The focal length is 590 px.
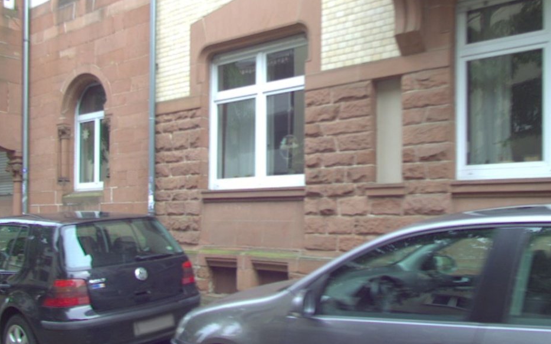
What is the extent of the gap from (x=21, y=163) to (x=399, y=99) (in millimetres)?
8200

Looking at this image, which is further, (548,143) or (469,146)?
(469,146)

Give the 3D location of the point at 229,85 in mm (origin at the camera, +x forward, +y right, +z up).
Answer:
(9290, -727, 1314)

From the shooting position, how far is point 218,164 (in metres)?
8.81

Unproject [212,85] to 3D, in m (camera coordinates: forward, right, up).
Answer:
(8.88, -0.95, 1.26)

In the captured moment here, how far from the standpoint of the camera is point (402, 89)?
6895mm

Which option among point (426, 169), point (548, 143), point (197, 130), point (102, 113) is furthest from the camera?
point (102, 113)

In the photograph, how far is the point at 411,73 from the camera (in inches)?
266

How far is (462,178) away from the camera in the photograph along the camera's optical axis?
627 centimetres

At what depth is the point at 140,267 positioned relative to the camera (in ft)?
16.3

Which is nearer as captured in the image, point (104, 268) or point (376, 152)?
point (104, 268)

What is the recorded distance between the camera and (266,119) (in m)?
8.26

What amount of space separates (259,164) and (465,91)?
2943mm

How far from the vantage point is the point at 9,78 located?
38.3 feet

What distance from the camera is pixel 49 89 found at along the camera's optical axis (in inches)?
449

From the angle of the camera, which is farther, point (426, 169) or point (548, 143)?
point (426, 169)

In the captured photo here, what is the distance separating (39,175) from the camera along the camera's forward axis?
1149cm

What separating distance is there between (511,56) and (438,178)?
1.62 m

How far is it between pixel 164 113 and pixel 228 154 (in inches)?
46.0

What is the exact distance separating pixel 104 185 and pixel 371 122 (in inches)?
224

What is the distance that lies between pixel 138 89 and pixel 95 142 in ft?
5.92

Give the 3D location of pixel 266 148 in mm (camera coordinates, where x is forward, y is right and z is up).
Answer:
(8208, -128, 309)

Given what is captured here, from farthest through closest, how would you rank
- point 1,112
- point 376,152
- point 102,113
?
point 1,112 > point 102,113 > point 376,152
